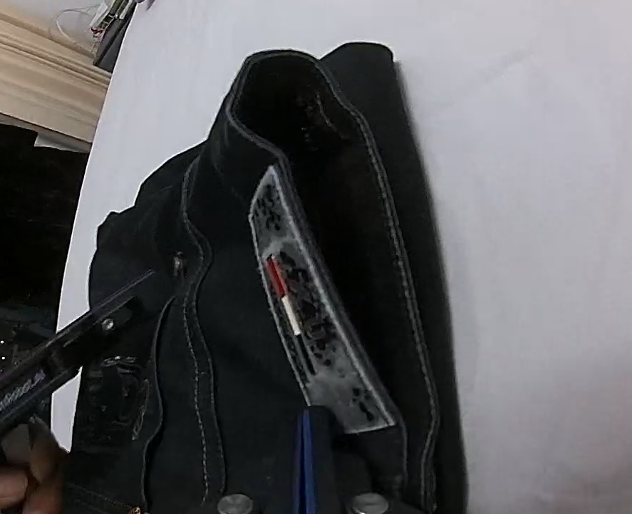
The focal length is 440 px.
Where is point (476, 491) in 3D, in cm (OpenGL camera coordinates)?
(4.2, -6.0, -9.6)

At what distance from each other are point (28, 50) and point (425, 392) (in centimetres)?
166.5

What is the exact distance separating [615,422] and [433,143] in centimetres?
10.1

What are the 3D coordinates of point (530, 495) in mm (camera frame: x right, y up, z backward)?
(53, -56, -86)

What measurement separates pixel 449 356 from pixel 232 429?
87 mm

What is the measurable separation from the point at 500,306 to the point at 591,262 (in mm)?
27

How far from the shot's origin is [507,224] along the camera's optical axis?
0.370ft

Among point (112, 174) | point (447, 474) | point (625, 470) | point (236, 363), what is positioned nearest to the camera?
point (625, 470)

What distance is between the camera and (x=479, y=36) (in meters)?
0.139

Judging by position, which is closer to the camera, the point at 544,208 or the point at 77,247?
the point at 544,208

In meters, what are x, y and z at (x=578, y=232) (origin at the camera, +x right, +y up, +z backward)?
(0.067, 0.008, -0.097)

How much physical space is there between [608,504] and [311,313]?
94 mm

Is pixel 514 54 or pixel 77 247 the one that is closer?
pixel 514 54

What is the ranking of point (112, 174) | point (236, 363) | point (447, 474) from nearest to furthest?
1. point (447, 474)
2. point (236, 363)
3. point (112, 174)

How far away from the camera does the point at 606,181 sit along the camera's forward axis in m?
0.095

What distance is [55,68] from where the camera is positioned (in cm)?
122.9

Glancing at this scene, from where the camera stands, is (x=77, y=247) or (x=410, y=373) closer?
(x=410, y=373)

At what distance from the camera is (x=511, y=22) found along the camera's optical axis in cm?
13.0

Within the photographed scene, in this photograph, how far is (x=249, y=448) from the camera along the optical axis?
146 mm

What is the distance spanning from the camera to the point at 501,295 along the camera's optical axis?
0.108 meters

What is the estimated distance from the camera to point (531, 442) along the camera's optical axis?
0.090 metres

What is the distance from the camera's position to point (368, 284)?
12.7 centimetres

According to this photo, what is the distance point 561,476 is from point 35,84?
5.208 feet
